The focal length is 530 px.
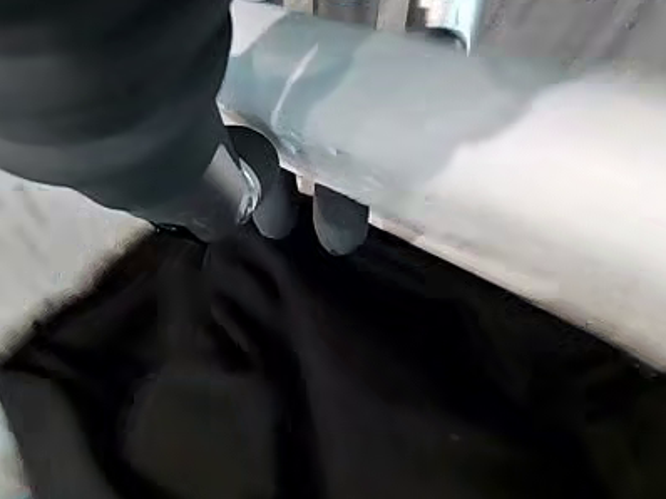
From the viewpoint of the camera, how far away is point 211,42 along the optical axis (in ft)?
0.196

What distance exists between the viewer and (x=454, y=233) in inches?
3.81

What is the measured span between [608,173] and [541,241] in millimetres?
15

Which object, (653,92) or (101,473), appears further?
(101,473)

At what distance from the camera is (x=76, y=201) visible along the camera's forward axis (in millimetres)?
189

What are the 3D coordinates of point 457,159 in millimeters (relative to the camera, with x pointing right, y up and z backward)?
(20, 15, -87)

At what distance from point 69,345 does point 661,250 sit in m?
0.192

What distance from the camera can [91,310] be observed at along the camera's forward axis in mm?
204

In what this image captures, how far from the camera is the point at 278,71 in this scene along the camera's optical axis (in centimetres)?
9.8

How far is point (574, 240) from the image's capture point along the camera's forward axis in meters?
0.083

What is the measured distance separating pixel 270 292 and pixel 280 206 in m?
0.056

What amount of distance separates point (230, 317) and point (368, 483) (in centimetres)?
7.3

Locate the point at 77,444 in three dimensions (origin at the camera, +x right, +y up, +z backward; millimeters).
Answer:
(-89, -68, -183)

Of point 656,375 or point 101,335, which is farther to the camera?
point 101,335

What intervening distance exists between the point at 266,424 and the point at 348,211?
0.272 ft

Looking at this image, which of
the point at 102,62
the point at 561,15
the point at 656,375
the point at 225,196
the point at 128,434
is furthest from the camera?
the point at 561,15

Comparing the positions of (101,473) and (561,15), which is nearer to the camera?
(101,473)

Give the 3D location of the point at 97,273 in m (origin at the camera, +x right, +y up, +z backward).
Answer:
(-0.094, -0.010, -0.207)

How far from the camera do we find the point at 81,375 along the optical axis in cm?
19.3

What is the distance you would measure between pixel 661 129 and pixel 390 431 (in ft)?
0.395

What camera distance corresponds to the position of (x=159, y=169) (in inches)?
2.84

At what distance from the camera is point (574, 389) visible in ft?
0.514

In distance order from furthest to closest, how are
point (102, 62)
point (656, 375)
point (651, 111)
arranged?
point (656, 375), point (651, 111), point (102, 62)
